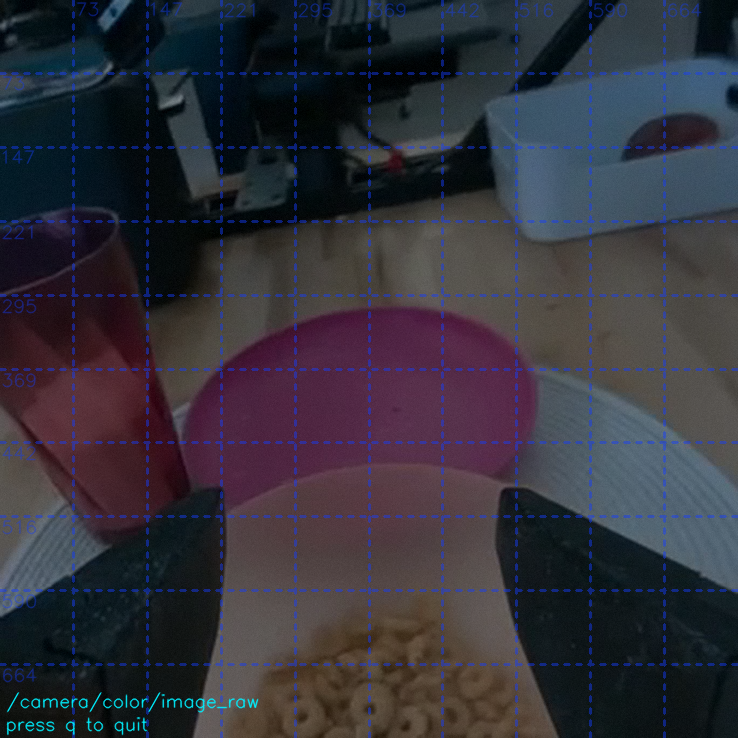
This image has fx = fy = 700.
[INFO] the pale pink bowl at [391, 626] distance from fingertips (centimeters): 18
